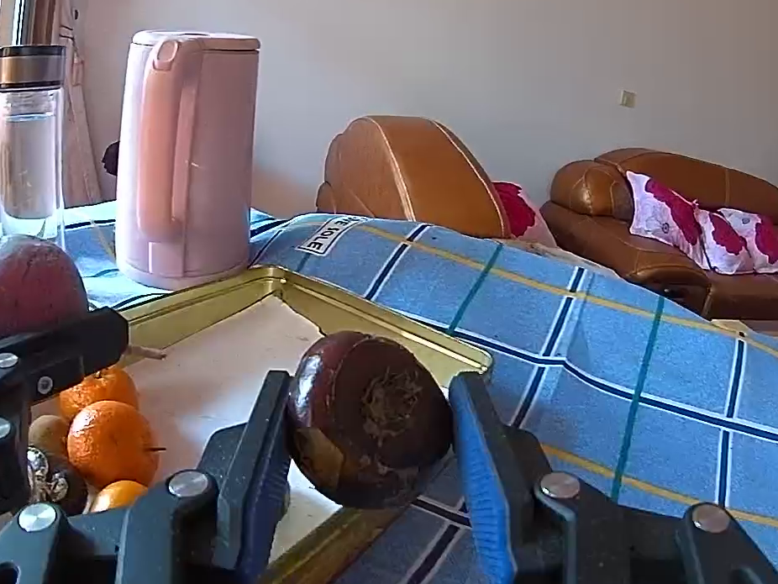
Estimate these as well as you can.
**Question:** will need to grip the dark brown round fruit at x=368, y=418, how wide is it
**Answer:** ~3.6 centimeters

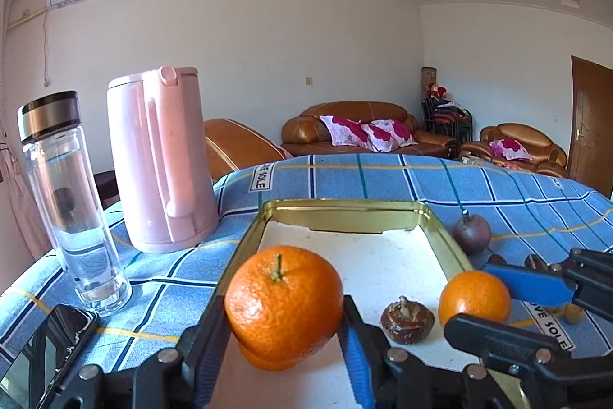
**Question:** will need to grip the stemmed orange at x=284, y=300, how wide is it
**Answer:** ~4.5 centimeters

